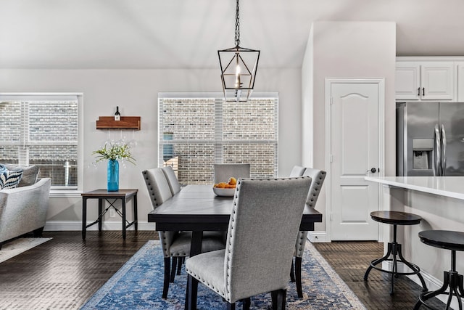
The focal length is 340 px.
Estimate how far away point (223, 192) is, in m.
2.672
